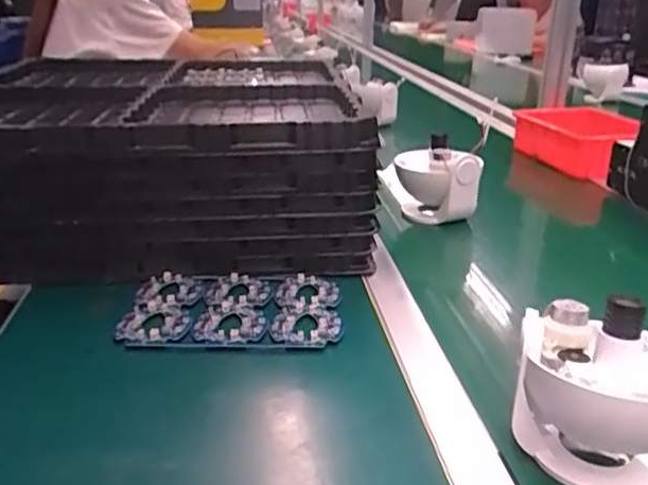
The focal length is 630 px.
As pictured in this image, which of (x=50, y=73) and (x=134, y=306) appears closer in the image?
(x=134, y=306)

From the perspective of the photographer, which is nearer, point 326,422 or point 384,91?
point 326,422

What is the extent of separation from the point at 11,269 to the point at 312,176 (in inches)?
12.77

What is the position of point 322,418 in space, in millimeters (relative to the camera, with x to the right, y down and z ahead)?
(-1, 130, 463)

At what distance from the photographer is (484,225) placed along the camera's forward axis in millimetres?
1467

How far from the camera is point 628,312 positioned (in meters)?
0.394

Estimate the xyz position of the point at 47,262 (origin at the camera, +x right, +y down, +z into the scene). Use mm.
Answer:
(-286, 21, 646)

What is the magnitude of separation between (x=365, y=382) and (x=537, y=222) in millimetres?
1060

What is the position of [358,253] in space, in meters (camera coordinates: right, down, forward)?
(0.039, 0.012, 0.690)

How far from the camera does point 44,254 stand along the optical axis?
0.640 m

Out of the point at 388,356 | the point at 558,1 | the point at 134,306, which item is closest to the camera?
the point at 388,356

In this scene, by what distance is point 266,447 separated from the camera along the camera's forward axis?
436mm

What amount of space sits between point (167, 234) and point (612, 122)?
1018 mm

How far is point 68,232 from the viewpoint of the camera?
25.20 inches

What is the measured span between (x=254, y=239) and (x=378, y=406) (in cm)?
26.3

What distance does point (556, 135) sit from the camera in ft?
3.843

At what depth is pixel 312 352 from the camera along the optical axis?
1.791ft

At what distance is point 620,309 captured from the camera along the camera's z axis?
396mm

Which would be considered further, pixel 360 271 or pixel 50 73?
pixel 50 73

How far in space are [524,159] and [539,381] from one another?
922 mm

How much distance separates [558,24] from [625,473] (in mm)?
1118

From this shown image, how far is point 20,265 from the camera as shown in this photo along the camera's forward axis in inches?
25.30

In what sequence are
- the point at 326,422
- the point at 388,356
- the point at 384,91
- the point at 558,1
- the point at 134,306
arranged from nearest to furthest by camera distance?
1. the point at 326,422
2. the point at 388,356
3. the point at 134,306
4. the point at 558,1
5. the point at 384,91
